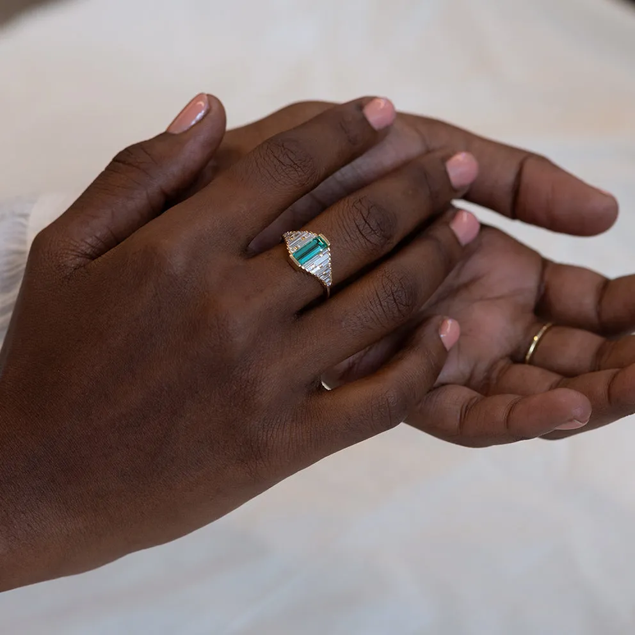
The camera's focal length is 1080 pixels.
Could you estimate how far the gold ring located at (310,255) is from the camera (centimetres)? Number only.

33.8

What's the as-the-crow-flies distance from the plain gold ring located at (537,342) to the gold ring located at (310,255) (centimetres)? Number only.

9.1

